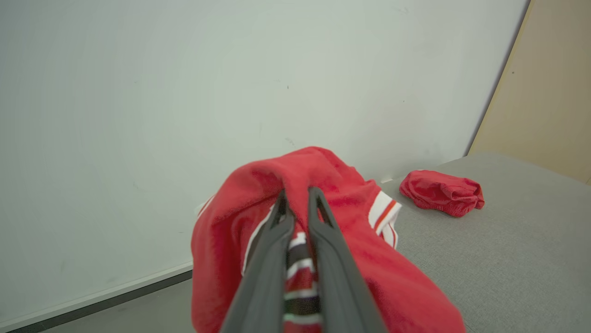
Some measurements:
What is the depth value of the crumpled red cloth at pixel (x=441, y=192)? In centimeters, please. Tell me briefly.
Maybe 53.0 cm.
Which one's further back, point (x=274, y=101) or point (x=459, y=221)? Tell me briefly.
Point (x=274, y=101), I'd say.
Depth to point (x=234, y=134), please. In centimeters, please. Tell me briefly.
Roughly 62.4 cm.
